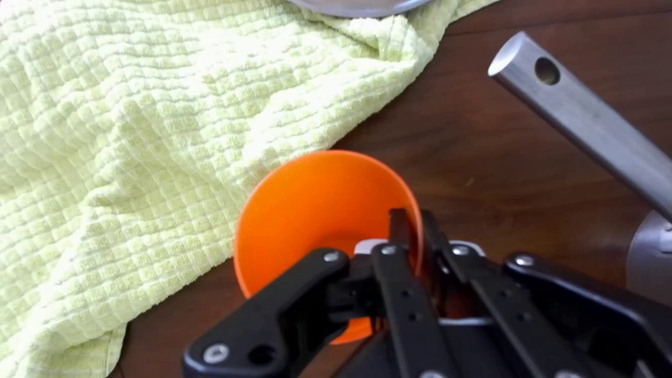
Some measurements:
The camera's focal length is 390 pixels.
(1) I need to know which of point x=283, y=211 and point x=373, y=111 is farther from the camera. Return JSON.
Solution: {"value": "point x=373, y=111"}
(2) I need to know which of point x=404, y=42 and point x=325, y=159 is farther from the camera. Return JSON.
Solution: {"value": "point x=404, y=42"}
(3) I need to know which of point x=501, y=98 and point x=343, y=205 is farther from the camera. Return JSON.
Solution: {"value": "point x=501, y=98"}
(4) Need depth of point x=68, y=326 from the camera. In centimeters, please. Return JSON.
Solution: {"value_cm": 21.9}
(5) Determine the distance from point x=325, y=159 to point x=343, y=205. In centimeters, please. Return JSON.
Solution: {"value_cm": 3.2}
